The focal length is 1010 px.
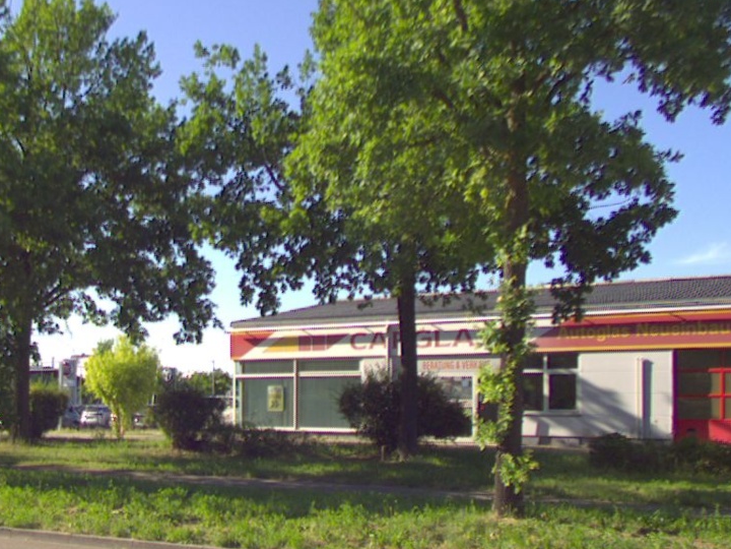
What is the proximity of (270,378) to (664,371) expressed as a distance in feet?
41.7

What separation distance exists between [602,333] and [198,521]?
20.9 meters

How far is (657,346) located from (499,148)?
1962 cm

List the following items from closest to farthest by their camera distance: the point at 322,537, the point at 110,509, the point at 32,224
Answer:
the point at 322,537, the point at 110,509, the point at 32,224

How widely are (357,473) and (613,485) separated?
4.80m

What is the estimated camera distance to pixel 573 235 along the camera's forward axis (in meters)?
22.3

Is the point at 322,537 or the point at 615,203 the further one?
the point at 615,203

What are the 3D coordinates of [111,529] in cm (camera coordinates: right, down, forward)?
(-315, 310, 1228)

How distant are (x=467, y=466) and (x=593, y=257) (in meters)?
4.81

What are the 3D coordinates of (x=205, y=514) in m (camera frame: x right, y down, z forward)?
(-2.04, 3.03, 12.95)

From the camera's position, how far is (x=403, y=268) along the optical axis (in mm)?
18749

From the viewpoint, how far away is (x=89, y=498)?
14.7m

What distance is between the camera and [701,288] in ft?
114

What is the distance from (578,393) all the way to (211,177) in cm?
1254

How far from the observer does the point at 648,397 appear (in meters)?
31.2

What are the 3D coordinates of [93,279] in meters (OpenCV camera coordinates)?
(-7.01, 0.04, 25.86)

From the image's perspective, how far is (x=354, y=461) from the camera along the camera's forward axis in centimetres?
2309

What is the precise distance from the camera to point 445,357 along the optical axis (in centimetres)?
3383

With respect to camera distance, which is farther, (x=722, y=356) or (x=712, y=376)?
(x=712, y=376)

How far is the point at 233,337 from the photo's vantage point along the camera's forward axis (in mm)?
37140

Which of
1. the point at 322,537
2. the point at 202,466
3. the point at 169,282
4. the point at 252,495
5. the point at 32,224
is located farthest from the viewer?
the point at 169,282

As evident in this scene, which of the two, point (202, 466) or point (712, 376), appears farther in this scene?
point (712, 376)

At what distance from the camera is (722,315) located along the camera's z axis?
30647 mm
